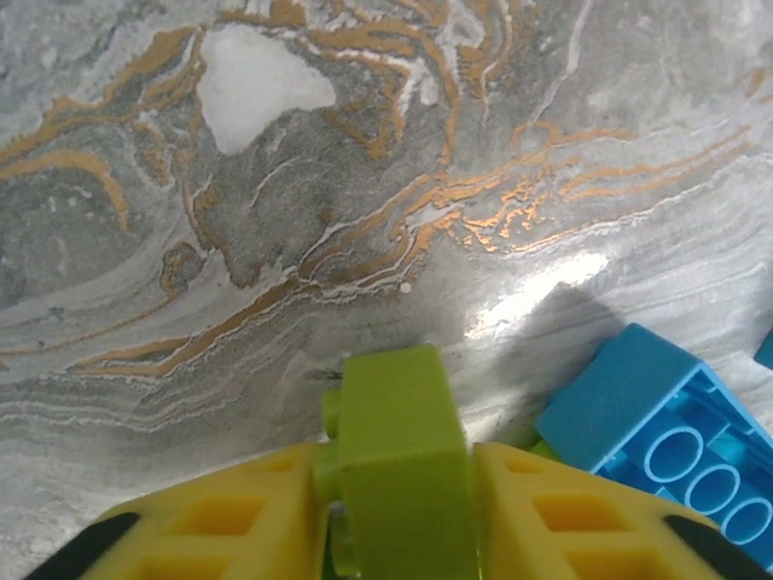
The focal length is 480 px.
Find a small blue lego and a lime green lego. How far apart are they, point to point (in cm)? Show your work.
Small blue lego: pixel (647, 419), depth: about 8.6 cm
Lime green lego: pixel (395, 462), depth: about 7.0 cm
Offset across the image: about 4.6 cm
Depth offset = 8.6 - 7.0 = 1.6 cm
Straight-line distance = sqrt(offset across the image^2 + depth offset^2) = sqrt(4.6^2 + 1.6^2) = 4.9 cm
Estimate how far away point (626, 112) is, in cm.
9.1
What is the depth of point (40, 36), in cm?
6.9
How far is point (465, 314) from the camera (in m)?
0.10
